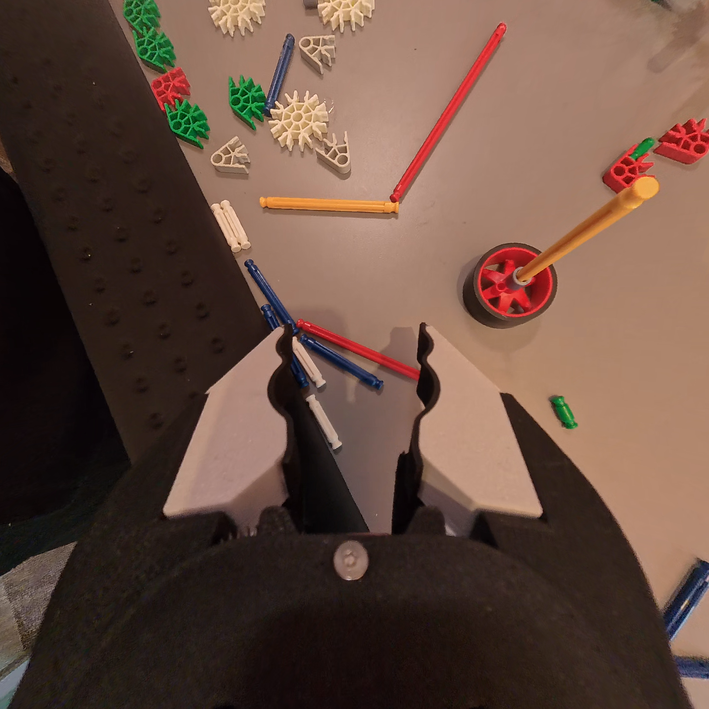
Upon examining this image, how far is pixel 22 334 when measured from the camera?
14.9 centimetres

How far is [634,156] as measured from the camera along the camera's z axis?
171mm

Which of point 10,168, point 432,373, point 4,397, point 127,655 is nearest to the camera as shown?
point 127,655

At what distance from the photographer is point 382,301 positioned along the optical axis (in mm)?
180

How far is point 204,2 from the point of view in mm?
209

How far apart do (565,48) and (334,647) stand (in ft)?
1.00

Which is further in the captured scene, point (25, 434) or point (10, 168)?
point (10, 168)

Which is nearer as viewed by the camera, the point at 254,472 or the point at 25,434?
the point at 254,472

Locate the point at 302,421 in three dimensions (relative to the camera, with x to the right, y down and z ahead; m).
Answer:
(-0.028, 0.037, 0.164)

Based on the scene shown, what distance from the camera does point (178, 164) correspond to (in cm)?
18.5

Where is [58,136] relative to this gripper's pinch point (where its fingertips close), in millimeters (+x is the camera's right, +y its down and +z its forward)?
(-183, -119, 31)

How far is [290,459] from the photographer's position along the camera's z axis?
0.07 metres

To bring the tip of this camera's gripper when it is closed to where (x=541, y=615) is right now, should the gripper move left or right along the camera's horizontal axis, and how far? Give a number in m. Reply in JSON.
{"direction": "right", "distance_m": 0.027}

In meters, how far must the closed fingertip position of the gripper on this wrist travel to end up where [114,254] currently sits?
0.15

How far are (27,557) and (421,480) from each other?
0.27 metres

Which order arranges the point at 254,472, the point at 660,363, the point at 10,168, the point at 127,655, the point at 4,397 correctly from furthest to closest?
1. the point at 10,168
2. the point at 660,363
3. the point at 4,397
4. the point at 254,472
5. the point at 127,655

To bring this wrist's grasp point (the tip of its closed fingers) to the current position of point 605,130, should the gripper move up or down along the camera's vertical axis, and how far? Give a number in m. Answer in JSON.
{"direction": "up", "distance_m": 0.120}

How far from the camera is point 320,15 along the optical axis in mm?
198

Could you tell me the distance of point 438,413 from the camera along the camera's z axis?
0.08 meters

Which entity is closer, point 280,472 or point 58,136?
point 280,472

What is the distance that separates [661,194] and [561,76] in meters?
0.09

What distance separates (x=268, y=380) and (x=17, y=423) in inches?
5.85

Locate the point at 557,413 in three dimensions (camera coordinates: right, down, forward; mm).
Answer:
(113, 33, 165)

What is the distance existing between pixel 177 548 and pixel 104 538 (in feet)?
0.05

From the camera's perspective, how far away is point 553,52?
186 millimetres

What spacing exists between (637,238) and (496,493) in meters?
0.20

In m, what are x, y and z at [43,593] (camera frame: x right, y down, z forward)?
(-1.203, 0.924, 1.151)
